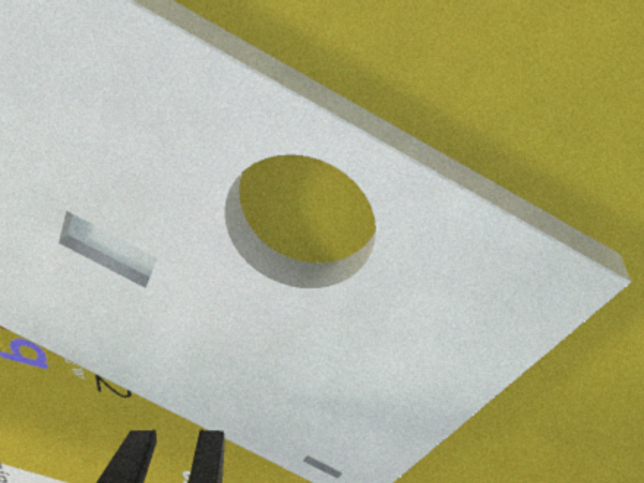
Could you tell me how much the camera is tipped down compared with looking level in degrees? 55
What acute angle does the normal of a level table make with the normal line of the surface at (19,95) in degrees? 0
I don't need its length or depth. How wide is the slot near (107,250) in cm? 1.3
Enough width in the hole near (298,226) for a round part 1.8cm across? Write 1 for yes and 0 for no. 1
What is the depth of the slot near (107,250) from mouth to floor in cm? 0.5
